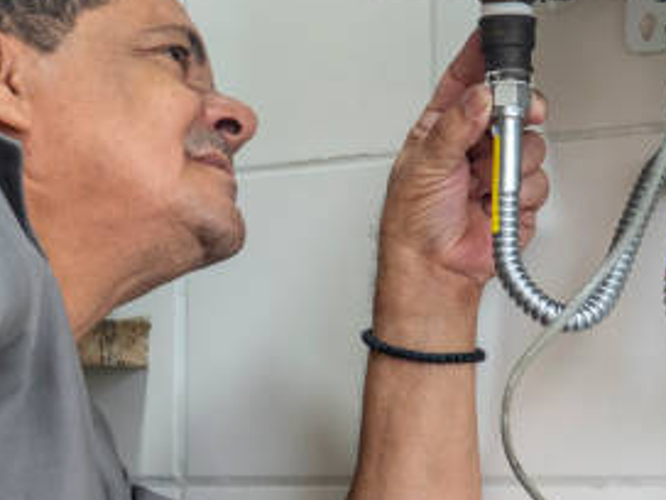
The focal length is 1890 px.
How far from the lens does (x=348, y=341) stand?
1.30m

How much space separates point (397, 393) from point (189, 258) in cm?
16

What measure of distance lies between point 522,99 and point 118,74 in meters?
0.29

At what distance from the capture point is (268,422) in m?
1.34

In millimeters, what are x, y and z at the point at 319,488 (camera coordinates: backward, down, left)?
(-1312, 166, 9)

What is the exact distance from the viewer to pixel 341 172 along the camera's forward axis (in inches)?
51.7

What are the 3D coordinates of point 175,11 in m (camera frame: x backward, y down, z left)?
(-1.27, -0.16, 0.11)

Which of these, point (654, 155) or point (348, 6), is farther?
point (348, 6)

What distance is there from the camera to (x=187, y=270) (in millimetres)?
1238

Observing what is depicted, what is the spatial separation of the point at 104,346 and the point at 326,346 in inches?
7.1

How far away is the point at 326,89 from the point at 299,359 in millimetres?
190

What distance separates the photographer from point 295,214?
4.38ft

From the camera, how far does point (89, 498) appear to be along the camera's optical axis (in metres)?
1.02

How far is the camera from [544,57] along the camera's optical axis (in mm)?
1227

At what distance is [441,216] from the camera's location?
117 centimetres

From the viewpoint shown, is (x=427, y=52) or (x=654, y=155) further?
(x=427, y=52)

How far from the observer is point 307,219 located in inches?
52.3

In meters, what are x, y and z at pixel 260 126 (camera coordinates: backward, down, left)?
(-1.36, -0.09, 0.05)

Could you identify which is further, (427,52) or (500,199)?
(427,52)

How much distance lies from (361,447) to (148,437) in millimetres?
234

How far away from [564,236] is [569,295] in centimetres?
4
